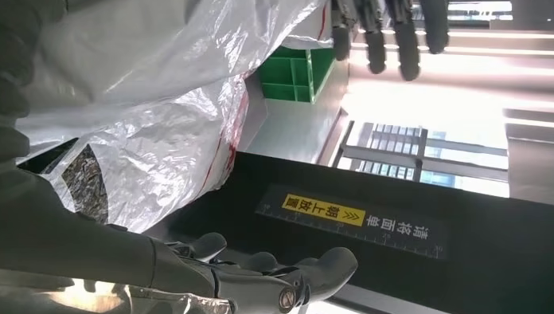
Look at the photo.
Query: Compute the depth of point [380, 288] in camera coordinates. Reply in plain English.
Result: Relative to the camera, point [380, 288] sits at a depth of 31.6 centimetres.
Query: What's the camera's distance to point [410, 215]? Reply in plain English.
Result: In camera coordinates, point [410, 215] has a depth of 36.5 centimetres.
Query: How far does point [409, 218] lie from the point of view of this shot? Reply in plain English.
Result: The estimated depth of point [409, 218] from the camera is 36.2 centimetres.
Query: Which lies at a shorter distance from the camera: point [485, 294] or point [487, 224]? Reply in plain English.
Result: Between point [485, 294] and point [487, 224], the one more in the foreground is point [485, 294].
Query: How far is point [533, 226] from me, looking through this camera? Reply in plain English.
Result: Point [533, 226] is at a depth of 33.2 centimetres.
